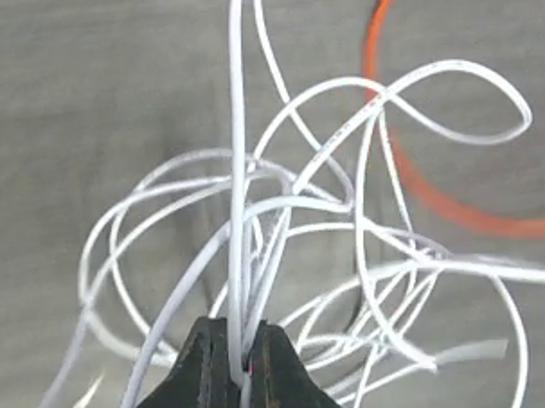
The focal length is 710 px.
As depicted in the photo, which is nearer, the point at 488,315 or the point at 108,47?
the point at 108,47

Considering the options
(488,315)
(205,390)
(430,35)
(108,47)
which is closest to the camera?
(205,390)

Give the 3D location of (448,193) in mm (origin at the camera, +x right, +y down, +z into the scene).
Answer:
(58, -3, 233)

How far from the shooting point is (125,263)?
210 mm

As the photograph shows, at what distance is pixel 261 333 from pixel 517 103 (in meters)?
0.144

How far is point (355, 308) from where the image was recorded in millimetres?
230

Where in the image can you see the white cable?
(362,247)

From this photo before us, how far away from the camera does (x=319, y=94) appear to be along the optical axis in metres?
0.218

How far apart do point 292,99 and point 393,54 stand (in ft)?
0.115

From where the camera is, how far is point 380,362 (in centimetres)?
23.6

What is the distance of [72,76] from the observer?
19.9 centimetres

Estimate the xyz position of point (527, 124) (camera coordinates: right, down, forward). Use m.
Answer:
(0.084, -0.026, 0.237)

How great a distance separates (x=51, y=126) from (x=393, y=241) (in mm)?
111

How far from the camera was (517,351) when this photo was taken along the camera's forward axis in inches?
9.82

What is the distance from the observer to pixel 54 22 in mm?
196

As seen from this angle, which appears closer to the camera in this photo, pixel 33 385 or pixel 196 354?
pixel 196 354

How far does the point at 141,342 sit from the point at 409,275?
9.0cm

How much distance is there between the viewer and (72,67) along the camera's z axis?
199mm
